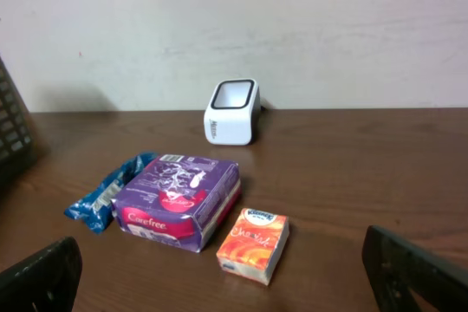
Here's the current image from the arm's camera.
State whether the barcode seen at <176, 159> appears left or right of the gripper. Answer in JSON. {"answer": "left"}
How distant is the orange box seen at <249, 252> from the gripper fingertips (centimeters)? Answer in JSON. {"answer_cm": 18.8}
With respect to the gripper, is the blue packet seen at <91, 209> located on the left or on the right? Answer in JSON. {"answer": "left"}
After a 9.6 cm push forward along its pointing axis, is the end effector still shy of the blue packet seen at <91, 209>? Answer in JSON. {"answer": true}
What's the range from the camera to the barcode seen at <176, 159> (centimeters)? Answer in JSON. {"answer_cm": 38.9}
